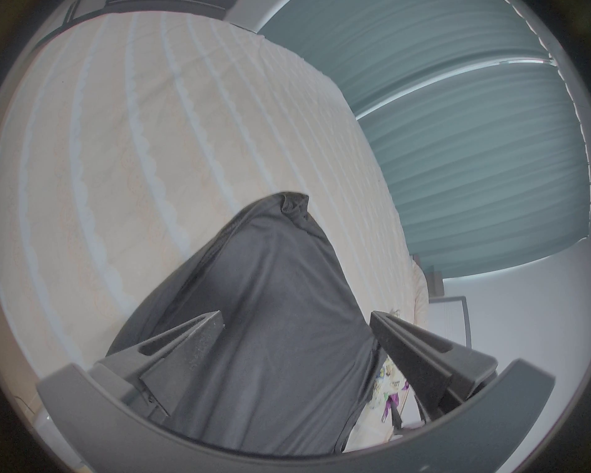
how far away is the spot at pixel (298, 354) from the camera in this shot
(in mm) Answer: 211 millimetres
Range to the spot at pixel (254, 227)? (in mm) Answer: 206 millimetres
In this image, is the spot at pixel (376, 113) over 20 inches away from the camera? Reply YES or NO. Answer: YES
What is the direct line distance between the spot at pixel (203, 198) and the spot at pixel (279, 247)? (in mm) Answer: 118 millimetres
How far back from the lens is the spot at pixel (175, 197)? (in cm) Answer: 14.4 centimetres
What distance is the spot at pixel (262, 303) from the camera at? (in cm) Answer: 19.1 centimetres
